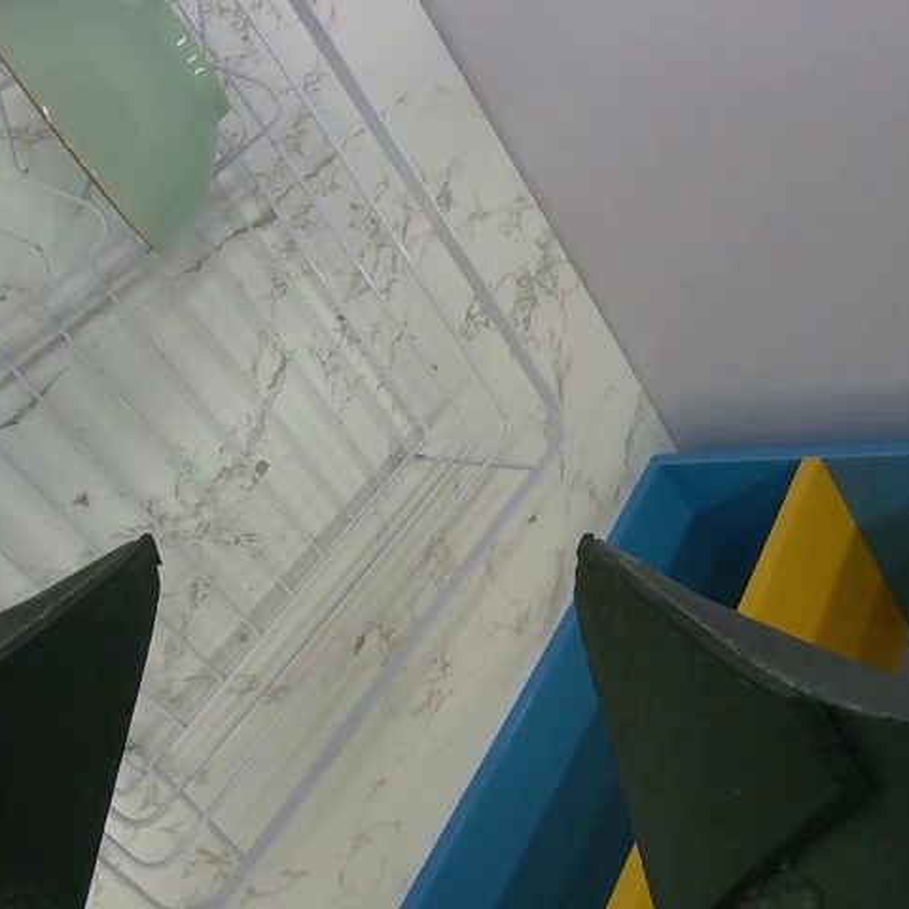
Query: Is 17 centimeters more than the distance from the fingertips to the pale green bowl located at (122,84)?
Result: No
